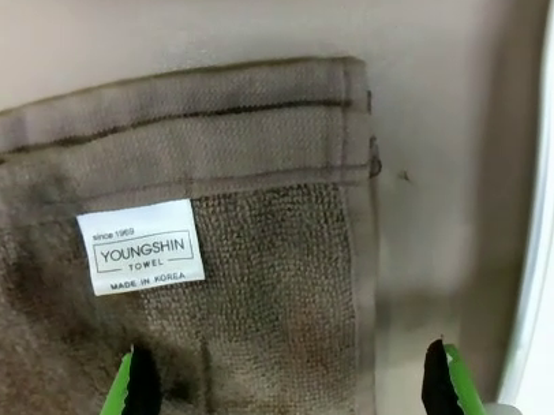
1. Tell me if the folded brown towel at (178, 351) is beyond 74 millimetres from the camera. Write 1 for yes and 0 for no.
1
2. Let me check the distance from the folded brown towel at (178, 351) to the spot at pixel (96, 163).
Approx. 59 millimetres
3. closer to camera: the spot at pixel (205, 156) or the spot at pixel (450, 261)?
The spot at pixel (205, 156)
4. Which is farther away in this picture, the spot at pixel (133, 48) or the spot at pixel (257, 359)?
The spot at pixel (257, 359)
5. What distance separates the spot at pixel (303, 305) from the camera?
Approx. 136 millimetres
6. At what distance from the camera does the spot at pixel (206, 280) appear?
Approx. 130 millimetres
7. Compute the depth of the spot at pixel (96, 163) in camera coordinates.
Approx. 117 millimetres
